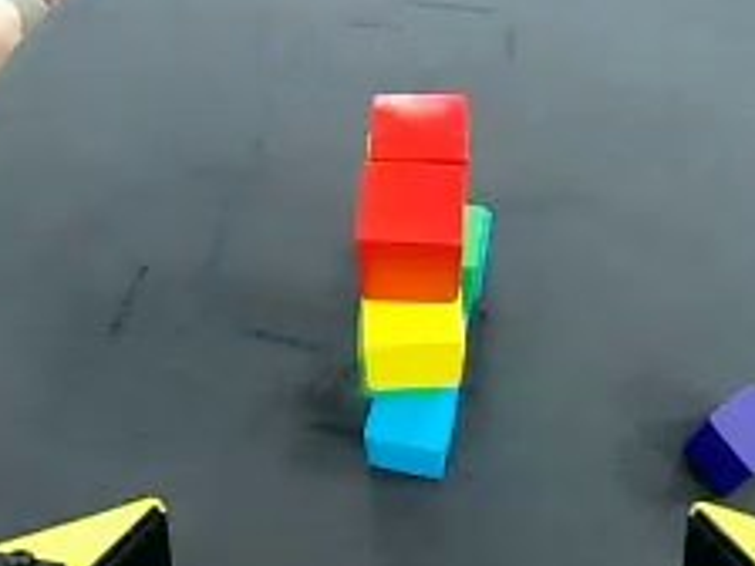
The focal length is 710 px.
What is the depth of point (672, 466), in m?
0.279
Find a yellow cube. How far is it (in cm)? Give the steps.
Position in the image: (409, 338)
Edges: (362, 345), (463, 345)
Span in the image = 463 − 362 = 101 px
Real span ≈ 3.1 cm
Depth = focal length × real span ÷ span in the image = 710 × 3.1 ÷ 101 = 21.8 cm
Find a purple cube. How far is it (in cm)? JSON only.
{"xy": [739, 443], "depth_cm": 25.4}
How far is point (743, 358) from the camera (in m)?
0.310
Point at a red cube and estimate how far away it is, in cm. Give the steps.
Position in the image: (409, 224)
Edges: (407, 296), (414, 162)
Span in the image = √((414 − 407)² + (296 − 162)²) = 134 px
Real span ≈ 4.0 cm
Depth = focal length × real span ÷ span in the image = 710 × 4.0 ÷ 134 = 21.2 cm
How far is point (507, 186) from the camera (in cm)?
36.9
